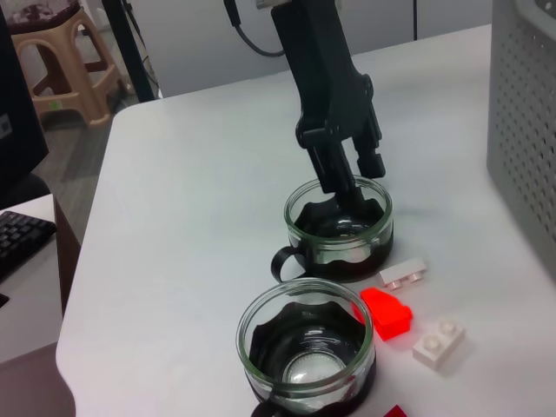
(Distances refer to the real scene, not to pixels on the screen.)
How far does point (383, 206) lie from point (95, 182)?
1.78 meters

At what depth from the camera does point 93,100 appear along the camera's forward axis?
2292 millimetres

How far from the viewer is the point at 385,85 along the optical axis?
59.6cm

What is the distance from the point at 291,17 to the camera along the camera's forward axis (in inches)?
12.41

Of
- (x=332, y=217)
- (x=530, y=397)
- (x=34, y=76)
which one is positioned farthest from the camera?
(x=34, y=76)

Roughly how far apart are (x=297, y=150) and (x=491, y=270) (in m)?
0.23

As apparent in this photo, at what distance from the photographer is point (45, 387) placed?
0.68 meters

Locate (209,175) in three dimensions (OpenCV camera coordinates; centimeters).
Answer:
(-7.2, -3.6, 51.7)

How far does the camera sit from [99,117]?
2.34 meters

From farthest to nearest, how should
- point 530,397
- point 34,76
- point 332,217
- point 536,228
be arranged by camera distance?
point 34,76 → point 332,217 → point 536,228 → point 530,397

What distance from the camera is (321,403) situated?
0.28 m

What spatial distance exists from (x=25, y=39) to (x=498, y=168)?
217.7 centimetres

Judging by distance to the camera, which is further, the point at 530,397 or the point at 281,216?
the point at 281,216

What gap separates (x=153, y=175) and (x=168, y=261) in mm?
138

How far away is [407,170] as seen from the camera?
46.4cm

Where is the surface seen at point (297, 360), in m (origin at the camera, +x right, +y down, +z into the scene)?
(0.009, 0.093, 0.330)

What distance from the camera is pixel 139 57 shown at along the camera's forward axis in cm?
116.8

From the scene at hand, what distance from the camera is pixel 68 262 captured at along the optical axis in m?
0.85

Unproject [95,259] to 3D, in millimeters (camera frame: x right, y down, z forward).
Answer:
(-158, 40, 448)

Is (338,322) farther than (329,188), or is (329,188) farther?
(329,188)

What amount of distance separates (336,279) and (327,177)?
7.3 centimetres

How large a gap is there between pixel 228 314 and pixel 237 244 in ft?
0.24

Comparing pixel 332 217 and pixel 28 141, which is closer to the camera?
pixel 332 217
